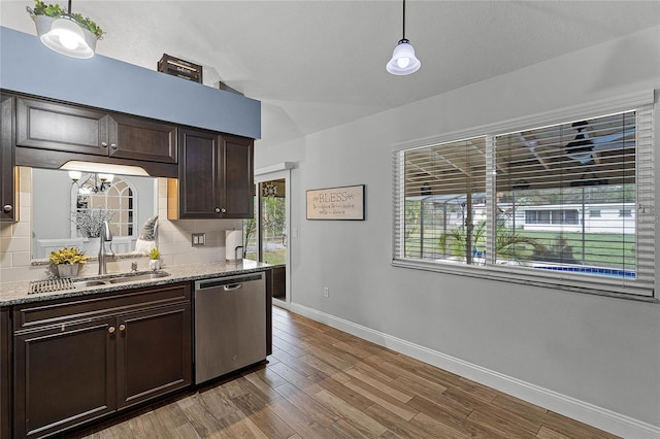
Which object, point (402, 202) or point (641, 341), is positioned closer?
point (641, 341)

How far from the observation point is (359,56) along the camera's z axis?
2.39m

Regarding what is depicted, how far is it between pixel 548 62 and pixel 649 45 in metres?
0.54

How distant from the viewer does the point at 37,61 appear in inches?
79.4

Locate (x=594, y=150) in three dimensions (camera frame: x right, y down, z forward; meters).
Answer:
(1.88, -0.49, 2.19)

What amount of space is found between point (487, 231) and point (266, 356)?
2.36 meters

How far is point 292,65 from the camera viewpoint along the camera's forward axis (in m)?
2.55

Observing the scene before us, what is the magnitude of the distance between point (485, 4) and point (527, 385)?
2.70 m

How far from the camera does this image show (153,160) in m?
2.52

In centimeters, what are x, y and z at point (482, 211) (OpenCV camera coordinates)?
(136, -7, 275)

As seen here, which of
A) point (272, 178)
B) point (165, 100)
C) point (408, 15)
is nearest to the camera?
point (408, 15)

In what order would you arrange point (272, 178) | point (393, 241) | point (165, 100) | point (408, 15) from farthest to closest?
point (272, 178) → point (393, 241) → point (165, 100) → point (408, 15)

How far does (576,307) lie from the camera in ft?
7.24

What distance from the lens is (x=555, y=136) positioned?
2.35 meters

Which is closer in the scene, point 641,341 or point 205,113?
point 641,341

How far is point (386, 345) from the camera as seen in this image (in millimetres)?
3385

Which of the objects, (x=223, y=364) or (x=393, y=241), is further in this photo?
(x=393, y=241)

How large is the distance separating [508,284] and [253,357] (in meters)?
2.33

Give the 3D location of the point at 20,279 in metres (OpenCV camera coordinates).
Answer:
(-2.19, 0.43, 2.18)

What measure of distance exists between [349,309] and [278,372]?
1238 millimetres

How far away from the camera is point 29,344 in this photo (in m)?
1.84

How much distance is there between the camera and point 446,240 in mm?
3006

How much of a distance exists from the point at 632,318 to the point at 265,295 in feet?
9.08
